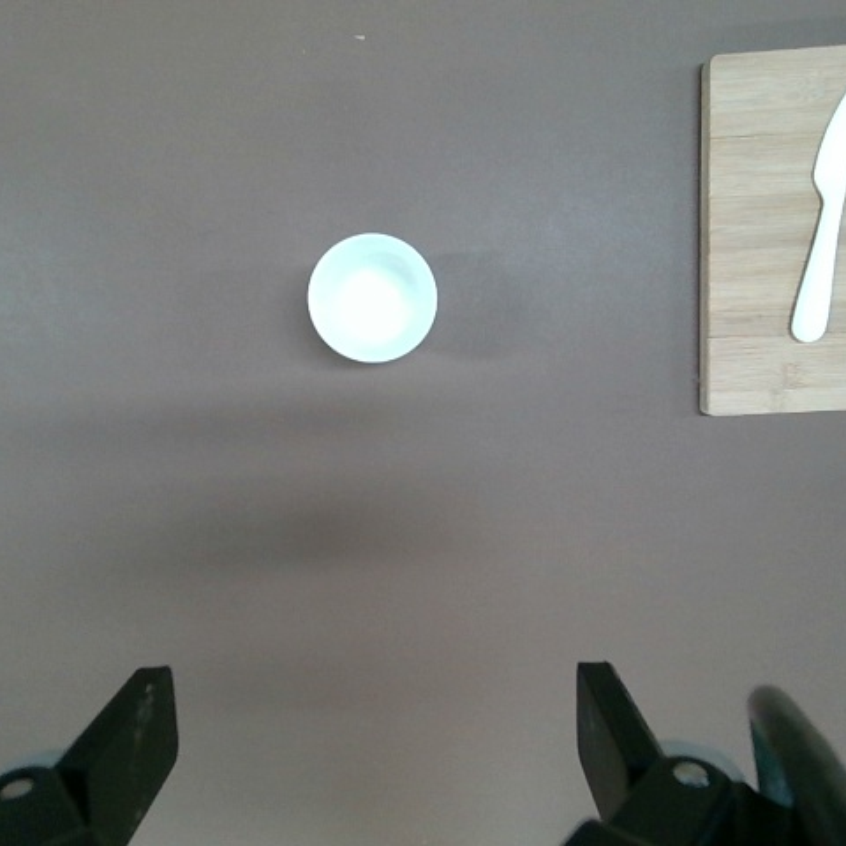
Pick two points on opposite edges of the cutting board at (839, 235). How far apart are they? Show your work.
Physical size ≈ 23.7 cm
Edges: (839, 46), (839, 408)
Apparent size = 408 − 46 = 362 px
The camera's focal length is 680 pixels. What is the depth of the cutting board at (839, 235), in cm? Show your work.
Distance from the camera = focal length × physical size ÷ apparent size = 680 × 23.7 ÷ 362 = 44.5 cm
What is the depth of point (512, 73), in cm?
45.8
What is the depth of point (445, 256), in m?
0.48
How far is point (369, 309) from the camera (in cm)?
44.0
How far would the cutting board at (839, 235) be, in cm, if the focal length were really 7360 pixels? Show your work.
Distance from the camera = focal length × physical size ÷ apparent size = 7360 × 23.7 ÷ 362 = 481.9 cm
